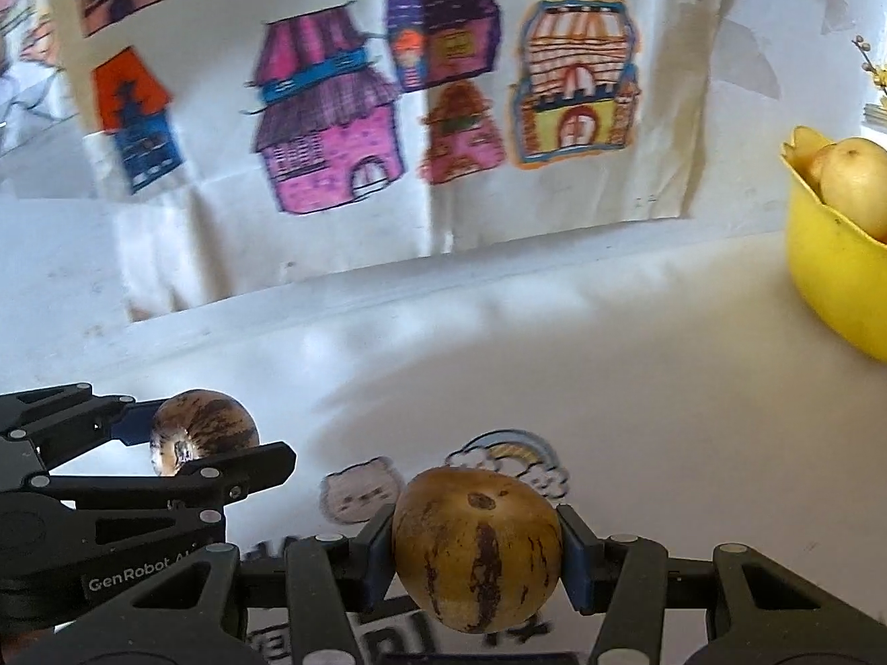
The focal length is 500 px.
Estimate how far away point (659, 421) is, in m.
0.25
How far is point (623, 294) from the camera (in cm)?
31.7
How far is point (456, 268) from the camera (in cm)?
31.6
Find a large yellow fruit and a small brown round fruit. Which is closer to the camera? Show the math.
Large yellow fruit: pixel (861, 183), depth ≈ 18.7 cm
Small brown round fruit: pixel (477, 542), depth ≈ 10.9 cm
Compare the depths: 10.9 < 18.7
Closer to the camera: small brown round fruit
